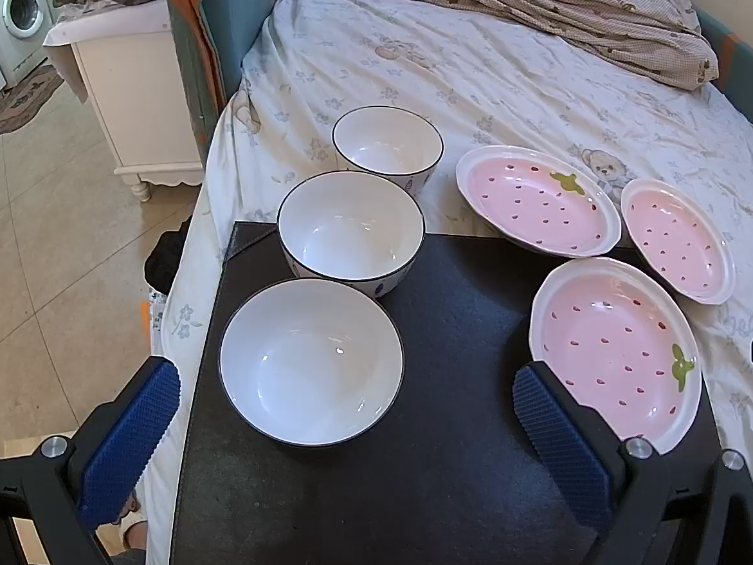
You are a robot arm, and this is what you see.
- gripper aperture needed for the white bowl near (x=312, y=357) in cm?
= 11.3
- Which of the white bowl near (x=312, y=357) or the white sheet near (x=334, y=49) is the shorter distance from the camera?
= white bowl
